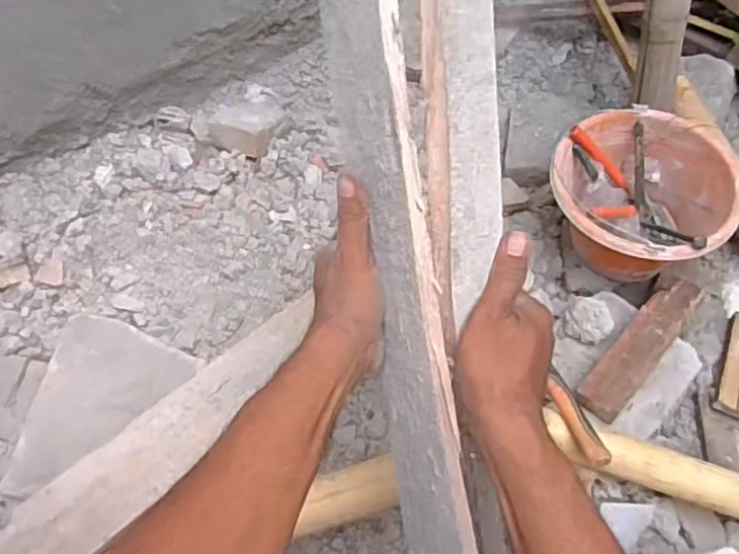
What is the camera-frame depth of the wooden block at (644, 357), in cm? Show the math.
Opposite edges: (690, 279), (590, 412)
Actual size across the view ≈ 23.1 cm
Size in the image = √((690 - 590)² + (412 - 279)²) = 166 px
Focal length ≈ 660 px
Depth = focal length × actual size / size in the image = 660 × 23.1 / 166 = 91.8 cm
